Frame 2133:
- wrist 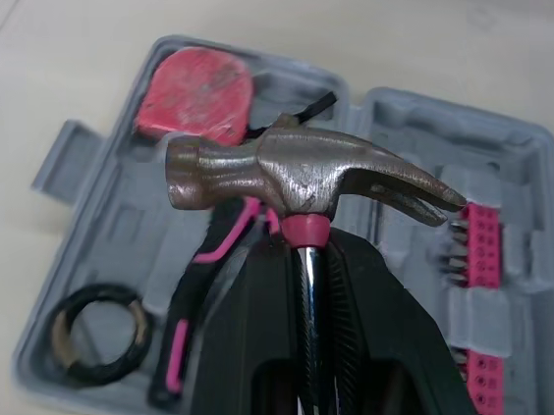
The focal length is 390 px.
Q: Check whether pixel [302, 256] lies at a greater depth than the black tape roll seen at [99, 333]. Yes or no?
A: No.
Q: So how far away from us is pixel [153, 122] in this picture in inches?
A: 8.6 inches.
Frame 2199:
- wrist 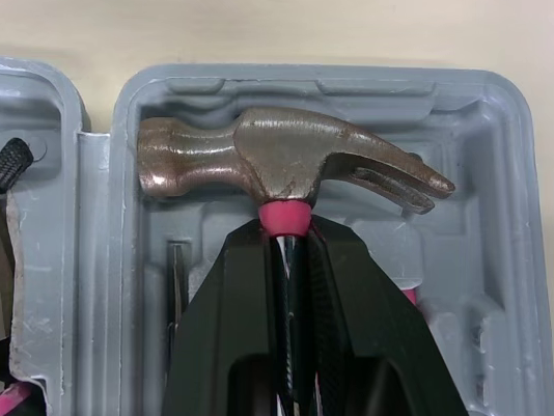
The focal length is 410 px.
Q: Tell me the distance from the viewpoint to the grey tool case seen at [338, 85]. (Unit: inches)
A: 4.3 inches.
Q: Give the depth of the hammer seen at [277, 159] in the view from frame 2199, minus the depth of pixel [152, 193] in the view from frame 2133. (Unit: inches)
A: -4.1 inches.
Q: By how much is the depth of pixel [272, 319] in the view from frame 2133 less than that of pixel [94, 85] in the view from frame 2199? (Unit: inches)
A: 2.6 inches.
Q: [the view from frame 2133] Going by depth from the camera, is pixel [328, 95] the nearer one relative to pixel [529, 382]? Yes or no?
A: No.
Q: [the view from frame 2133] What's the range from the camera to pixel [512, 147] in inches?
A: 8.5 inches.
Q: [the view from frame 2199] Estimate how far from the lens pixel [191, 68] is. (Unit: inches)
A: 4.2 inches.
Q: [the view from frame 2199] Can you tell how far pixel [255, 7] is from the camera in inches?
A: 5.2 inches.
